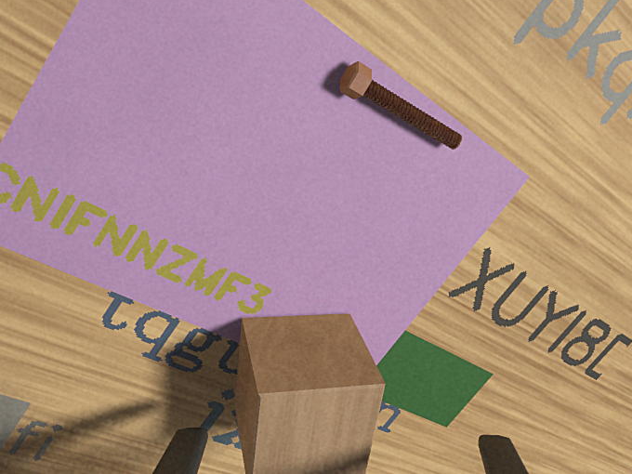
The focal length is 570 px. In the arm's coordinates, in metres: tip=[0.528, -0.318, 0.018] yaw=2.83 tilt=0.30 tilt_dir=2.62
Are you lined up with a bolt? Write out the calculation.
Bolt: pixel (395, 104)
Spot straight below the gripper: (316, 365)
Error right in the image ~ 0.016 m
Error up in the image ~ 0.071 m
Image right, in the arm's axes = (cos(yaw), sin(yaw)) = (cos(2.83), sin(2.83)) = (-0.952, 0.307)
Image up, in the arm's axes = (-sin(yaw), cos(yaw)) = (-0.307, -0.952)
Move = error right * image right + error up * image up = 0.016 * (-0.952, 0.307) + 0.071 * (-0.307, -0.952) = (-0.037, -0.063) m
Goal = tip + move = (0.528, -0.318) + (-0.037, -0.063) = (0.491, -0.381) m
Distance to move = sqrt((-0.037)**2 + (-0.063)**2) = 0.073 m
Lined up (within 0.02 m)? 0.073 >= 0.02, so no
